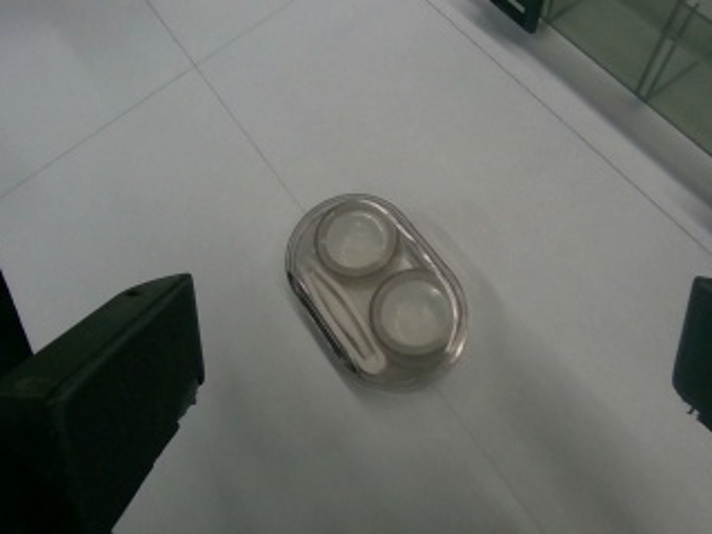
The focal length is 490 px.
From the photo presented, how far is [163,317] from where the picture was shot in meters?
0.078

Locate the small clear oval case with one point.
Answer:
(377, 292)

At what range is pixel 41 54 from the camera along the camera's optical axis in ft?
0.765

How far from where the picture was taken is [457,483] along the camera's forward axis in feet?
0.447

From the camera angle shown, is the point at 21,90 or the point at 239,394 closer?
the point at 239,394

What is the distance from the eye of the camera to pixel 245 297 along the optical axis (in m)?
0.170

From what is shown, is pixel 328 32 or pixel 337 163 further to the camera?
pixel 328 32

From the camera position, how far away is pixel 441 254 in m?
0.160

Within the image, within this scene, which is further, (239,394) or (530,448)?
(239,394)

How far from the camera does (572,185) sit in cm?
15.7

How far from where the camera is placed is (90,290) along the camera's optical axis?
185 millimetres

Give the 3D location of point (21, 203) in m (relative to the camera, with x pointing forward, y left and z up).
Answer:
(0.206, 0.136, 0.026)

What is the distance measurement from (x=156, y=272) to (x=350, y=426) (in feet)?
0.297

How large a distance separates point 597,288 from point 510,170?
0.162ft

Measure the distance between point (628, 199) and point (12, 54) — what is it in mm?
275

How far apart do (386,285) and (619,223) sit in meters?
0.079

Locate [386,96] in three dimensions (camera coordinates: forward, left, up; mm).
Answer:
(185, -12, 65)

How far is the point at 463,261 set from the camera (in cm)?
15.7
